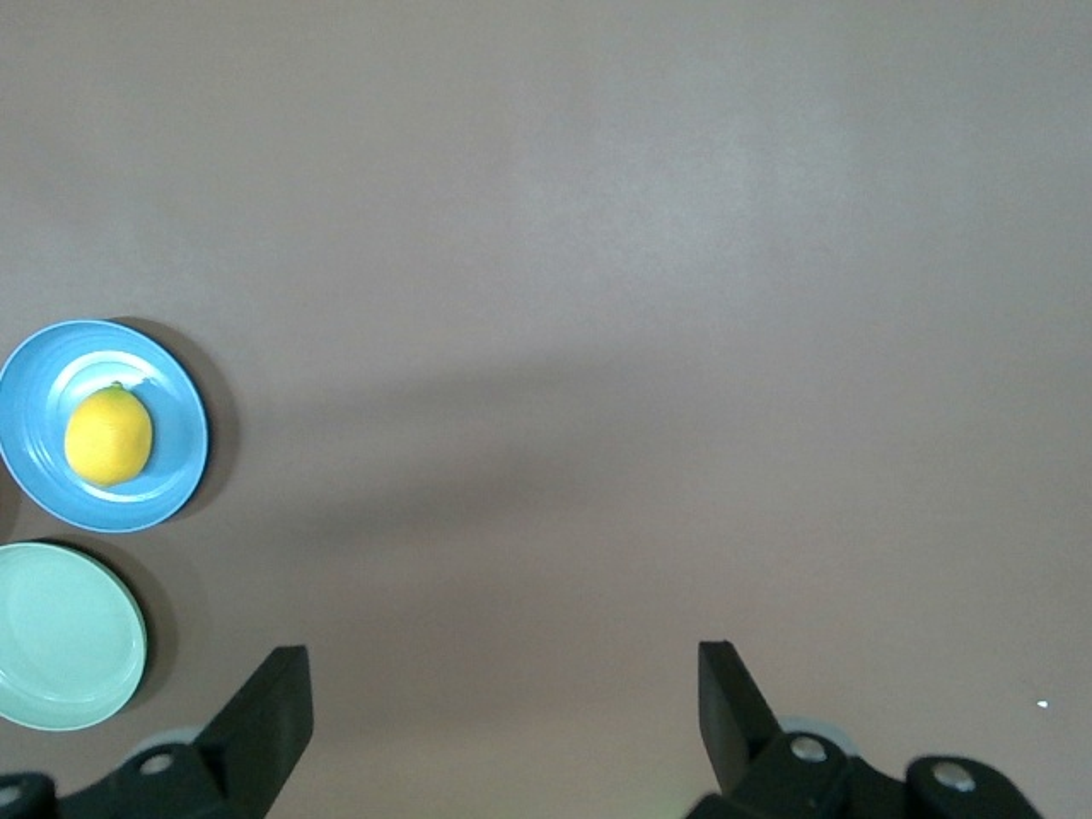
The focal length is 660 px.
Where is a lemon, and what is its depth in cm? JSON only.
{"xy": [106, 434], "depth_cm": 55.8}
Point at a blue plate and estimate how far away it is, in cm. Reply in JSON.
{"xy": [173, 470], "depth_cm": 61.4}
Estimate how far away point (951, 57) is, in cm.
52.3
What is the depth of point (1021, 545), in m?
0.593
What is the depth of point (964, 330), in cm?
56.1
